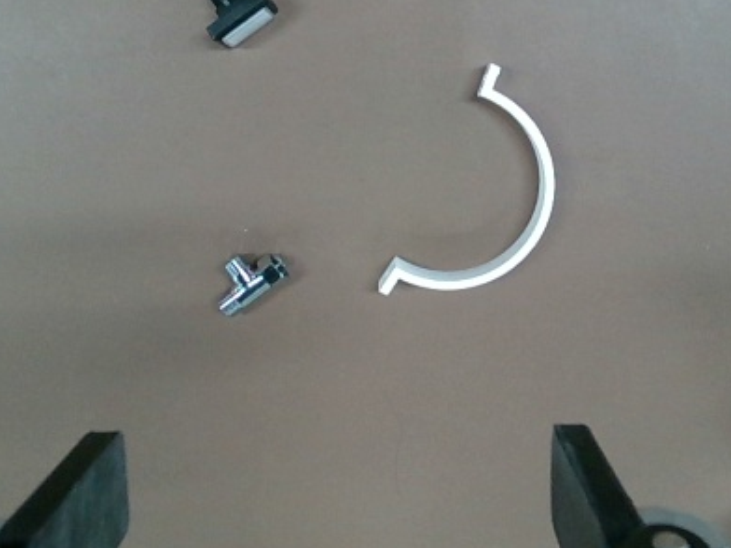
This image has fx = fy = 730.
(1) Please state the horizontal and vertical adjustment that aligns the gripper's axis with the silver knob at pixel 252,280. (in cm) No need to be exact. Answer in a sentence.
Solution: The in-plane displacement from the gripper axis to the silver knob at pixel 252,280 amounts to 10 cm left and 6 cm down.
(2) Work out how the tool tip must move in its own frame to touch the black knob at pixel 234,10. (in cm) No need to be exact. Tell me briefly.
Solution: Approximately 10 cm left, 15 cm up and 38 cm forward.
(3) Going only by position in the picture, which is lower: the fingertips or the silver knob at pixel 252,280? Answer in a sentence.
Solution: The fingertips are lower in the picture.
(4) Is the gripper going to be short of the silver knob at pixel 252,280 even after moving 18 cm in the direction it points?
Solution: Yes.
